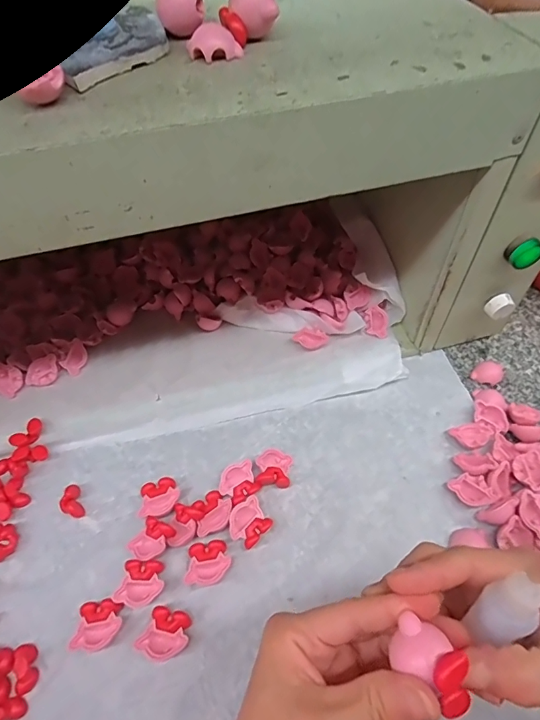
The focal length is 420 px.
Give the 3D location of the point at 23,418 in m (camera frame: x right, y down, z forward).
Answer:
(-0.253, 0.060, 0.435)

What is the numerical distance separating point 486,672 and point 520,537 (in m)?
0.203

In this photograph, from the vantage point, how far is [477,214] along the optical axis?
33.2 cm

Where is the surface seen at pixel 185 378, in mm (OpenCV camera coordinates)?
(-90, 20, 451)

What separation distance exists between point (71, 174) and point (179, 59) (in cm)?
10.4

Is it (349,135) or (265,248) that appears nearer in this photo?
(349,135)

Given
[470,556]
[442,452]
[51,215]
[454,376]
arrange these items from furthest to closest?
[454,376] → [442,452] → [51,215] → [470,556]

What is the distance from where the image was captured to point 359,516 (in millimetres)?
379

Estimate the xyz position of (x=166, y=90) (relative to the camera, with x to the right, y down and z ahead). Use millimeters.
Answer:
(-58, -152, 239)

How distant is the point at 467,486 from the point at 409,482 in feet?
0.163

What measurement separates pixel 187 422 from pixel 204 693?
0.732 feet

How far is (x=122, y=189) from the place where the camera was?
24.1cm

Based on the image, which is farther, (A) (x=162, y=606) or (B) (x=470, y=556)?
(A) (x=162, y=606)

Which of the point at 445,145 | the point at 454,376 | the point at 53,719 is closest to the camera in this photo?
the point at 445,145

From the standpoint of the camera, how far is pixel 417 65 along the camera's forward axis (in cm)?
24.9

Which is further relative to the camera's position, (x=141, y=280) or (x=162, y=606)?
(x=141, y=280)

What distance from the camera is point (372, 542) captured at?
366mm

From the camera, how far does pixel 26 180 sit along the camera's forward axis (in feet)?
0.735

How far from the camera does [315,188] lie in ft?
0.887

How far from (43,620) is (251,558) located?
173 millimetres

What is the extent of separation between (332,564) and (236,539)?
8.4 centimetres

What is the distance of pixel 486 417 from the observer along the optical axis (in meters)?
0.421

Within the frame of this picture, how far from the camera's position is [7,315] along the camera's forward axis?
1.521ft
